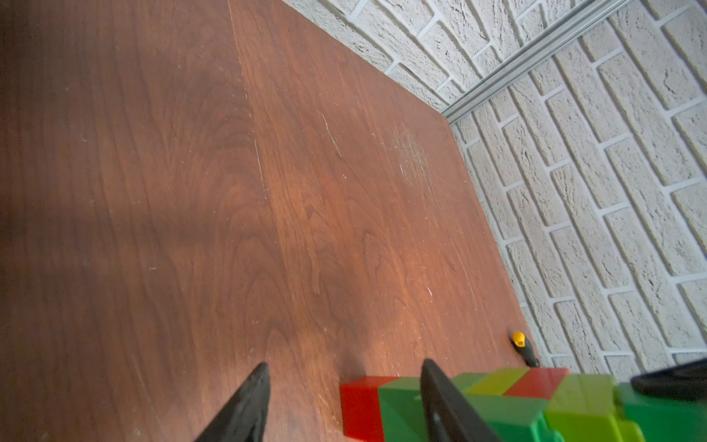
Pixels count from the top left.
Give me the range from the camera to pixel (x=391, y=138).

About 0.395 m.

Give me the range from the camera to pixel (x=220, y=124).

About 0.195 m.

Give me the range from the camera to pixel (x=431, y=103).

About 0.655 m.

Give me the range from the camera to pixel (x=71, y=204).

About 0.123 m.

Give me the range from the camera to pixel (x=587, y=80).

About 0.526 m.

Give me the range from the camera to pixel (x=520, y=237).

About 0.609 m.

